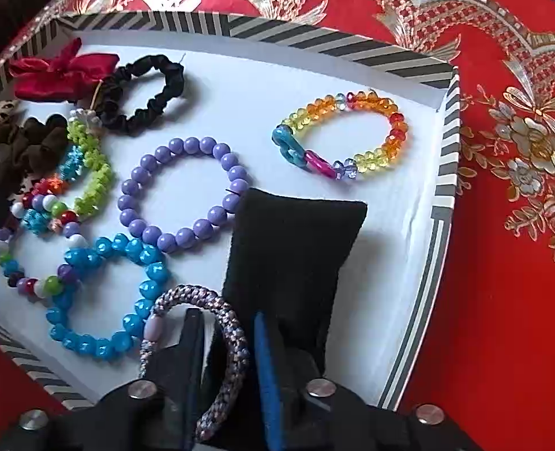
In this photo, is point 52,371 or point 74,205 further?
point 74,205

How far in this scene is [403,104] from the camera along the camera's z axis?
201mm

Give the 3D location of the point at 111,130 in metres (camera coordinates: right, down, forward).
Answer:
(-0.105, -0.063, 0.206)

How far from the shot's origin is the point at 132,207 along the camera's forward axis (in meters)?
0.17

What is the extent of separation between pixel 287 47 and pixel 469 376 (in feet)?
0.69

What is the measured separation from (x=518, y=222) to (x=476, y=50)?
0.14m

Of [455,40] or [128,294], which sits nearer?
[128,294]

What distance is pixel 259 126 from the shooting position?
0.649ft

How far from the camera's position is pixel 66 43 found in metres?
0.26

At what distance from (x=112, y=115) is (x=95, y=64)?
54 millimetres

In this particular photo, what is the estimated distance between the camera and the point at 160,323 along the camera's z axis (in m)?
0.14

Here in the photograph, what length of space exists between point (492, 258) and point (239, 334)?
13.2cm

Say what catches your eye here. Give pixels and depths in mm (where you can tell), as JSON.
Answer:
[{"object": "braided grey-pink bracelet", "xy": [232, 341]}, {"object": "black velvet cushion", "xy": [289, 260], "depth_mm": 132}, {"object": "blue bead bracelet", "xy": [105, 300]}, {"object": "rainbow crystal bracelet", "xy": [341, 136]}, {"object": "purple bead bracelet", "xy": [186, 191]}]

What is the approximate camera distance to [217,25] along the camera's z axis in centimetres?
21.0

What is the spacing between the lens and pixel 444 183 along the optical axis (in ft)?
0.47

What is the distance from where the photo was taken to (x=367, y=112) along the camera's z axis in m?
0.20

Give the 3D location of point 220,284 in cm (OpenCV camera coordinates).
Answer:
(-2.5, 2.6, 15.6)

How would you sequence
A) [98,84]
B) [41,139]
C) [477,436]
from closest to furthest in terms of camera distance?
[477,436] < [41,139] < [98,84]
